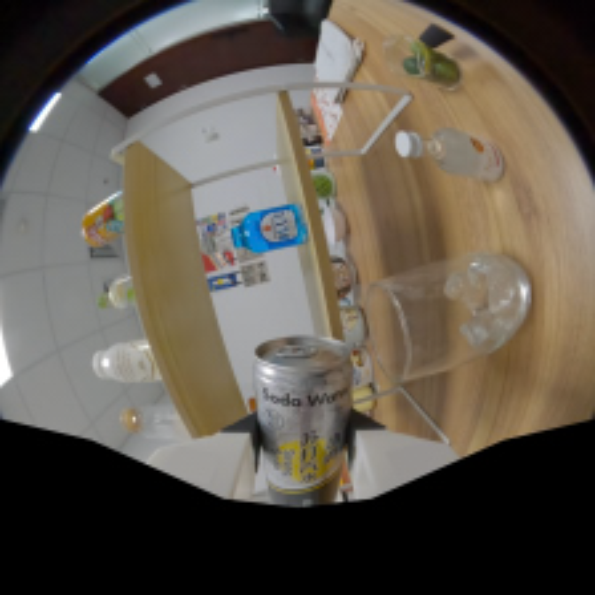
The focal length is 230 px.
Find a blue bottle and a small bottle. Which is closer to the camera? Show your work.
Blue bottle: pixel (282, 227), depth ≈ 19.0 cm
Small bottle: pixel (455, 152), depth ≈ 9.8 cm
Comparison: 9.8 < 19.0
Answer: small bottle
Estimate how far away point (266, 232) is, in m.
0.191
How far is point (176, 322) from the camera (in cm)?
23.5
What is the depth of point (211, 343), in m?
0.327
